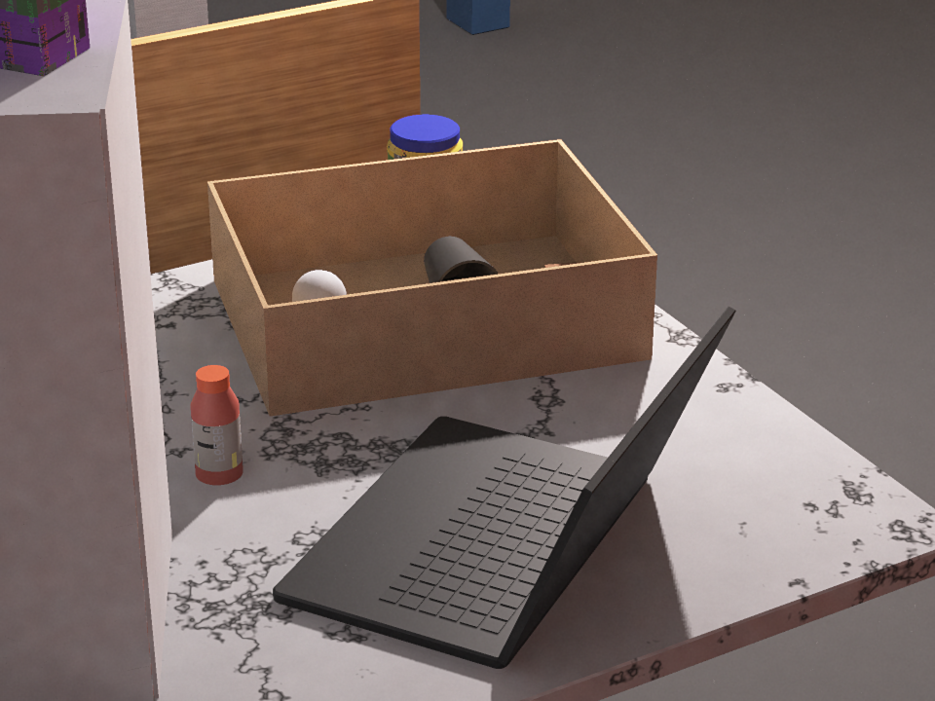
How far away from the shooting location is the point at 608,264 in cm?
206.1

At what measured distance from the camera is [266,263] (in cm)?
228.6

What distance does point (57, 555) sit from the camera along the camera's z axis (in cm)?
157.2

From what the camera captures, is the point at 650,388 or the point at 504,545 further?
the point at 650,388

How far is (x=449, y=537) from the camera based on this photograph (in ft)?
5.996

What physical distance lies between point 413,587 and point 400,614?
38 millimetres

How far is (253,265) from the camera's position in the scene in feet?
7.488

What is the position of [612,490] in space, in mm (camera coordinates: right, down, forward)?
(118, 114, 1686)

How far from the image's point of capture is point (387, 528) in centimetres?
184.3

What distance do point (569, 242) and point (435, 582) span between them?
0.661 meters

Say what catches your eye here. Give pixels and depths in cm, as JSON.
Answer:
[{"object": "bottle", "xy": [216, 427], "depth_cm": 189.5}]

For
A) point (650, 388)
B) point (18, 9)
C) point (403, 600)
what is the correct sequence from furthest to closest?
point (650, 388)
point (403, 600)
point (18, 9)

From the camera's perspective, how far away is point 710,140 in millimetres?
4313

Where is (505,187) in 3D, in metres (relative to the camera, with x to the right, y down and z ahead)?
(0.043, -0.183, 2.327)

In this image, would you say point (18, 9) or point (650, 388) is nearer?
point (18, 9)

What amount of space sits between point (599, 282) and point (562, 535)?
0.524 meters

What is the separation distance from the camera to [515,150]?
2.308 m

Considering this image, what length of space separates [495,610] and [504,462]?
0.756 ft
